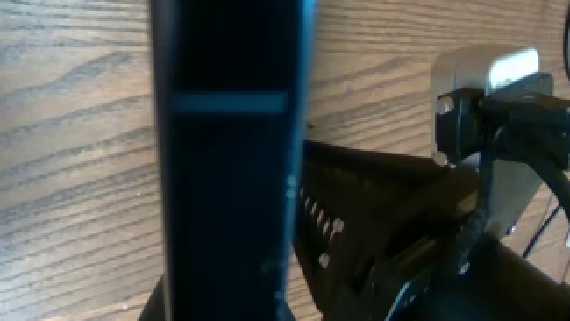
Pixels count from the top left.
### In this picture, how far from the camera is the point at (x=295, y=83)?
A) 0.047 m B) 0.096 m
A

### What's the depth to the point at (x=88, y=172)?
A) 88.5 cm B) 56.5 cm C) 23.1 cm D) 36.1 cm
C

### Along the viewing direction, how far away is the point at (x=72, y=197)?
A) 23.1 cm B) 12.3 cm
A

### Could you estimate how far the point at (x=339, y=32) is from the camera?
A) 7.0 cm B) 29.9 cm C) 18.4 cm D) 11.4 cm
B

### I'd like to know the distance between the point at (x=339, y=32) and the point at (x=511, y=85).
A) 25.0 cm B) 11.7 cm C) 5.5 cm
B

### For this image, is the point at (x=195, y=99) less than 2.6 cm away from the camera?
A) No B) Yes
A

